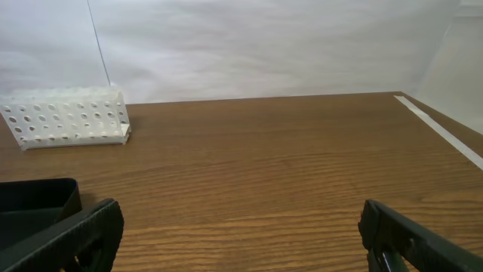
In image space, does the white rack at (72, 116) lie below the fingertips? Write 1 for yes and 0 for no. 0
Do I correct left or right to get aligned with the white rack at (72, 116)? left
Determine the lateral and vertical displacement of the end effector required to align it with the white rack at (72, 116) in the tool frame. left: 29.0 centimeters, down: 9.1 centimeters
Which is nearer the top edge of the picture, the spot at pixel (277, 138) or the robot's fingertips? the spot at pixel (277, 138)
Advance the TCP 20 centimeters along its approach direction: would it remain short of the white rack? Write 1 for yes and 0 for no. 1
